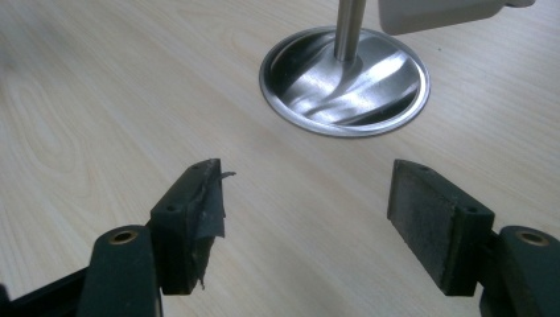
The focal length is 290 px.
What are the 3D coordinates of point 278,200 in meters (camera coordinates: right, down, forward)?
(-0.001, 0.028, 0.192)

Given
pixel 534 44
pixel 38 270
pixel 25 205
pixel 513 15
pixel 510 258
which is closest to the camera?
pixel 510 258

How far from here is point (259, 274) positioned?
16.6 centimetres

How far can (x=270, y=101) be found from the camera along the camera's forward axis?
0.24 meters

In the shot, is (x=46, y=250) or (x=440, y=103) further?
(x=440, y=103)

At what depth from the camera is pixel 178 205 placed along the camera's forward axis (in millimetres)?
69

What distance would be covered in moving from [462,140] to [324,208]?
11.7cm

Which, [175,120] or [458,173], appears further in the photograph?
[175,120]

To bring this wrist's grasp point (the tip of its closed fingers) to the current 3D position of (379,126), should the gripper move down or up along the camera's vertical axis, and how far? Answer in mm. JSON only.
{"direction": "up", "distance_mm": 31}

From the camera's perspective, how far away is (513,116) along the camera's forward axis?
0.22 metres

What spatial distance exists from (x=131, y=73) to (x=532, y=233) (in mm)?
303

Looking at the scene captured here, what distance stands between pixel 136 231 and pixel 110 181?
0.549 ft

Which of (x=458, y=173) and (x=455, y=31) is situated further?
(x=455, y=31)

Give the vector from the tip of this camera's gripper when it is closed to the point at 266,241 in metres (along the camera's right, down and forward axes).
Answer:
(-0.017, 0.044, 0.064)

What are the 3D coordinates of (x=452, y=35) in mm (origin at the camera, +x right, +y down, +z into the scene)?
(170, -121, 280)

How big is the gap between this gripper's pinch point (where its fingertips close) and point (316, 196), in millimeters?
83

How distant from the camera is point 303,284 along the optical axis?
162 millimetres

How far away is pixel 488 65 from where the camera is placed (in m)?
0.25

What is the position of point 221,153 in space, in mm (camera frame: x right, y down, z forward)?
(-44, -3, 215)

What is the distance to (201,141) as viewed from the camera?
222 mm

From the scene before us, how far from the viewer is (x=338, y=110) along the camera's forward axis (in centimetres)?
22.5

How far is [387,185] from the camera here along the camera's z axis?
19.3 cm

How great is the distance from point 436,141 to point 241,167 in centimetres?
14.4

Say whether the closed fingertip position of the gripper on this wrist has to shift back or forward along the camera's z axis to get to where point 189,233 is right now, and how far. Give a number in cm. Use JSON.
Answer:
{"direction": "back", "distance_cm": 4.3}

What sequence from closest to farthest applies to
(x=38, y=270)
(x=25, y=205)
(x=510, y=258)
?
(x=510, y=258)
(x=38, y=270)
(x=25, y=205)

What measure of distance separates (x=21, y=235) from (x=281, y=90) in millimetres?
210

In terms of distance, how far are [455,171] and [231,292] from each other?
166mm
